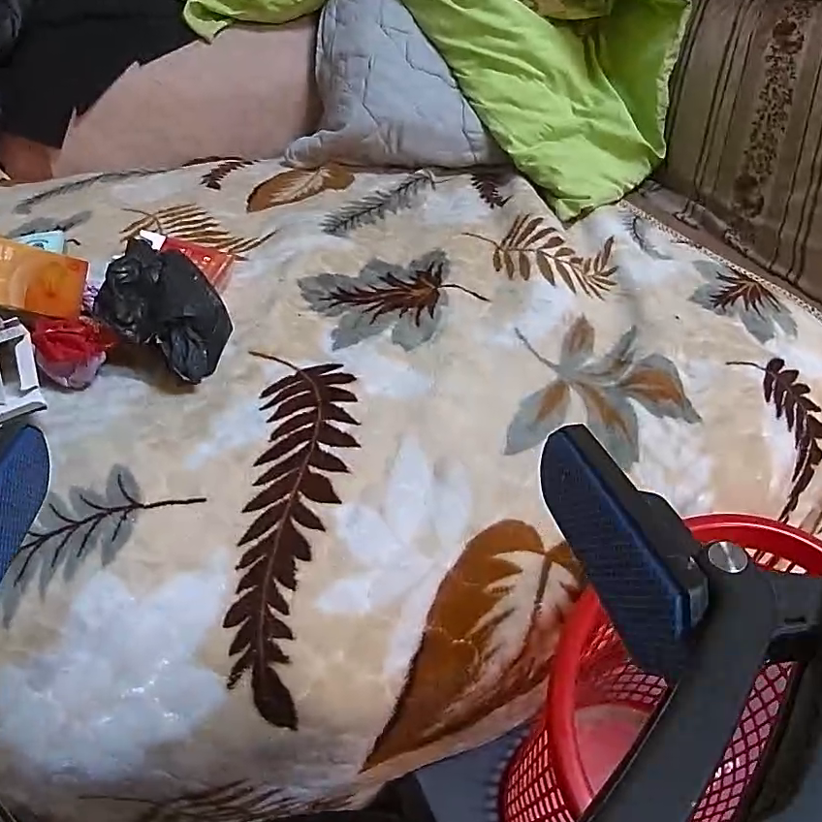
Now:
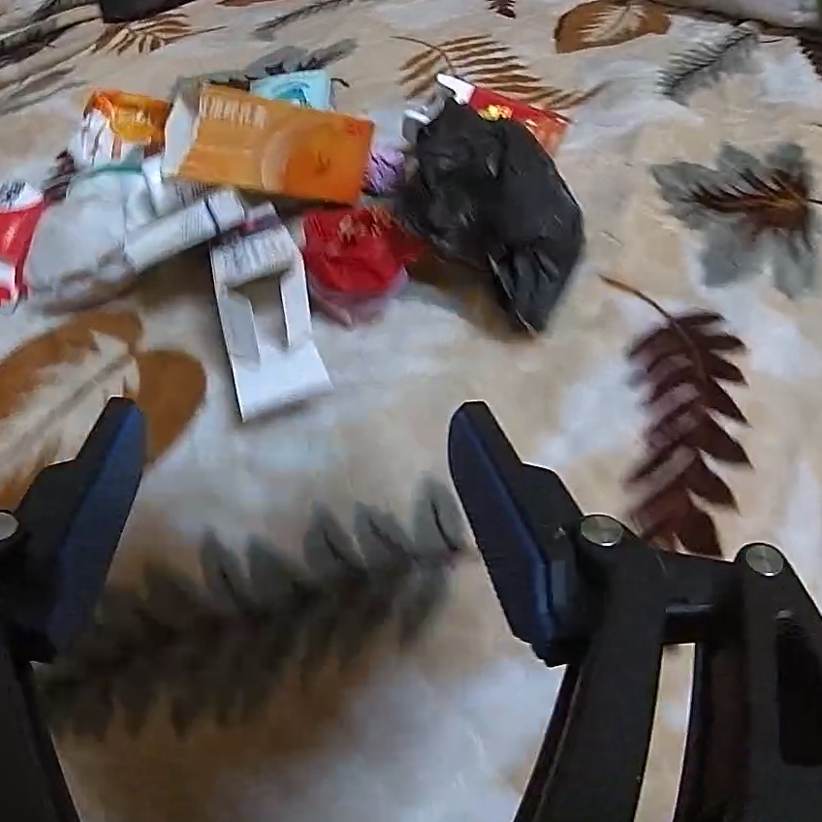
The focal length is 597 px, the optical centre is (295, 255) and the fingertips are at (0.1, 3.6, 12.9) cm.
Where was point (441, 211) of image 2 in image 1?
[124, 310]
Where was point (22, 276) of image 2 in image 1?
out of view
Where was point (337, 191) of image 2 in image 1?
[62, 310]
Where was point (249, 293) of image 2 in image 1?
out of view
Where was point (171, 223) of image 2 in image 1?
out of view
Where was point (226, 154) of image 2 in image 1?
out of view
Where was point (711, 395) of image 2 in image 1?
[329, 411]
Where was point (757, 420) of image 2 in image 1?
[367, 421]
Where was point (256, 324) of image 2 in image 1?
[2, 381]
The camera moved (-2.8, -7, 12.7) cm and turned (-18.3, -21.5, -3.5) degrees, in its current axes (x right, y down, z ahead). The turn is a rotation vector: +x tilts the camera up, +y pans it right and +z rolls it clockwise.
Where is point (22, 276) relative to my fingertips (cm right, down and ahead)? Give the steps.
In image 1: out of view, so can't triangulate
Depth by eye ≈ 28.7 cm
Right of the camera ≈ -14.2 cm
Down from the camera ≈ 1.1 cm
From the fingertips = (right, down, depth) − fingertips = (-14.2, 1.1, 28.7) − (0.1, 3.6, 12.9) = (-14.3, -2.5, 15.8) cm
Between the fingers? no
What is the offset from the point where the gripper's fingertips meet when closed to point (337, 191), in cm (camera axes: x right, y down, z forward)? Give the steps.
In image 1: (62, 310)
Lens distortion: too large to triangulate
Depth by eye ≈ 31.4 cm
Right of the camera = (x − centre x) × depth ÷ focal length = (337 − 295) × 31.4 ÷ 597 = 2.2 cm
Down from the camera = (y − centre y) × depth ÷ focal length = (191 − 255) × 31.4 ÷ 597 = -3.4 cm
From the fingertips = (right, down, depth) − fingertips = (2.2, -3.4, 31.4) − (0.1, 3.6, 12.9) = (2.1, -7.0, 18.5) cm
Between the fingers? no
